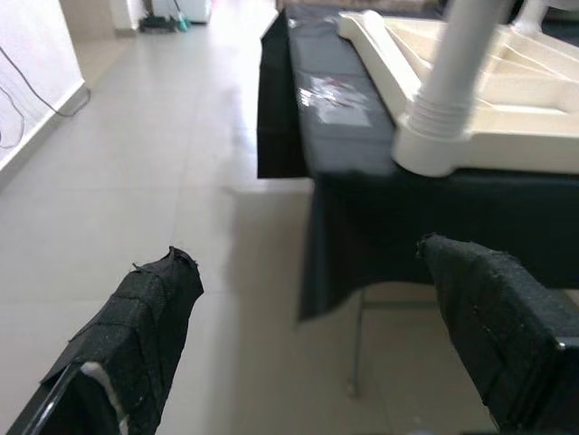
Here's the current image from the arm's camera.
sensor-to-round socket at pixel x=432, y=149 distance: 304 millimeters
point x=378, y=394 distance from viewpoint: 856 millimeters
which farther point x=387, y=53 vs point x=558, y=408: Point x=387, y=53
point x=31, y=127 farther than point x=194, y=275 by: 1468 millimeters
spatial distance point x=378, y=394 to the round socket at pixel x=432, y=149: 731 millimeters
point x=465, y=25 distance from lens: 273 millimeters
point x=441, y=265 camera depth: 96 millimeters
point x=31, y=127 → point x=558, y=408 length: 1947 millimeters
